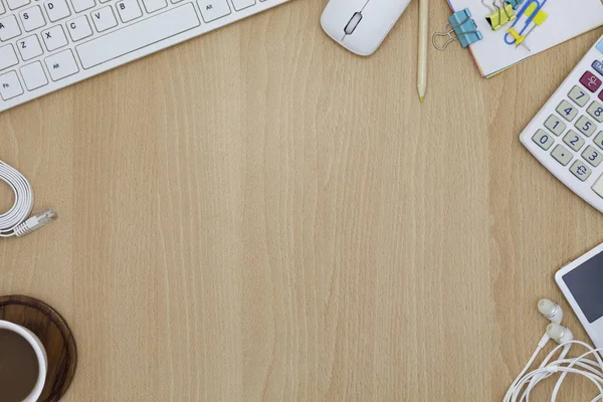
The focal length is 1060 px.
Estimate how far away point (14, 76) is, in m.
0.75
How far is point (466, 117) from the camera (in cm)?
76.1
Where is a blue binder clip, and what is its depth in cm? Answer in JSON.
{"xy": [459, 30], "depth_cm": 75.3}
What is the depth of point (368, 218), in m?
0.76
